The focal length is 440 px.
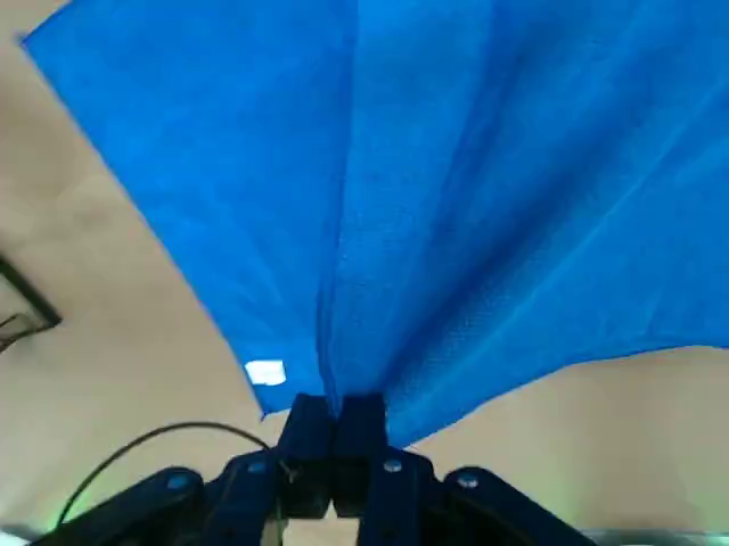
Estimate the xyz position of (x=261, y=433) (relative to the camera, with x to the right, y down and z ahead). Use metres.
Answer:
(-0.115, 0.169, 0.474)

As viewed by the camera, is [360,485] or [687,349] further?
[687,349]

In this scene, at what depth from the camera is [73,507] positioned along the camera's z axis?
69.7 centimetres

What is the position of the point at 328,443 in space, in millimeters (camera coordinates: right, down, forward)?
(-10, 44, 117)

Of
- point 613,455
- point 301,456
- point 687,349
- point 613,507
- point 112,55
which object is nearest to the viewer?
point 301,456

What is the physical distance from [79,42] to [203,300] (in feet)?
0.657

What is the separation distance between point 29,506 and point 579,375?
2.871ft

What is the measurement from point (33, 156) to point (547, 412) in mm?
458

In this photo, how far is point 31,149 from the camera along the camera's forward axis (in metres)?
0.329

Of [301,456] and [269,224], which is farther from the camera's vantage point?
[269,224]

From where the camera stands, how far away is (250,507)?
0.087 m

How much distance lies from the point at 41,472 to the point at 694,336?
0.820 m

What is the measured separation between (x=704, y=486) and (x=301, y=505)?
43.3cm

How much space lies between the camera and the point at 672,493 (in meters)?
0.399

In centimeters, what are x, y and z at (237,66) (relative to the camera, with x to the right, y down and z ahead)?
(-7.7, -12.6, 26.0)

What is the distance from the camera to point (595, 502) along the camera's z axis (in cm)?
42.8

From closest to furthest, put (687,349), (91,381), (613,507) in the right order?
1. (687,349)
2. (613,507)
3. (91,381)

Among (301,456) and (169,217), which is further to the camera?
(169,217)

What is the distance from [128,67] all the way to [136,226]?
4.90 inches

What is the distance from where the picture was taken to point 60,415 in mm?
541

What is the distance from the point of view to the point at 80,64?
279mm

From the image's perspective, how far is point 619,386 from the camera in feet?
1.122

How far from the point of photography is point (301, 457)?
0.359ft
